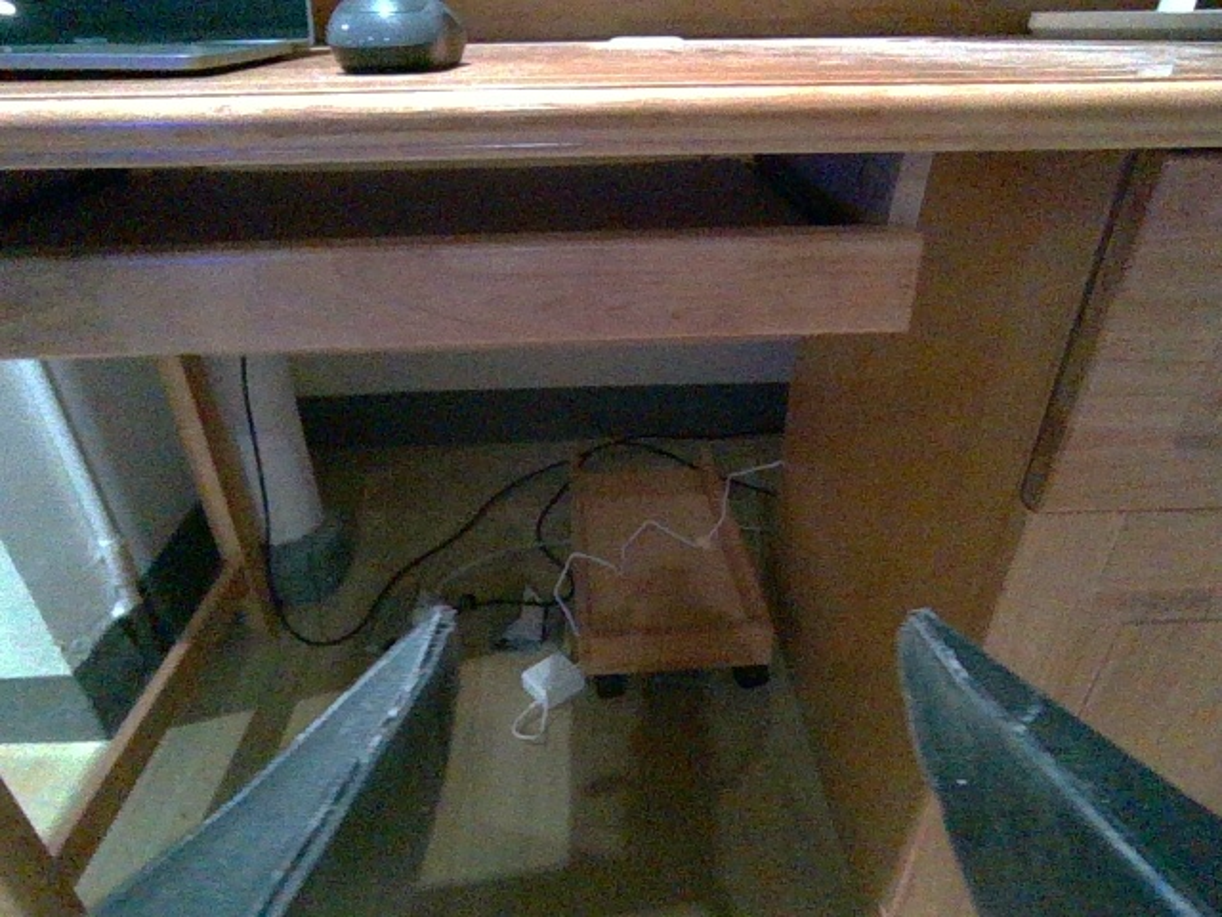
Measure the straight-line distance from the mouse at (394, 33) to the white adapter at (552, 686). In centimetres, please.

85.9

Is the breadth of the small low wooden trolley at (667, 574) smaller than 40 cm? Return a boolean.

true

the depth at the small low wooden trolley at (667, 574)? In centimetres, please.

118.2

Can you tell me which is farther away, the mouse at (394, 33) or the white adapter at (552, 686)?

white adapter

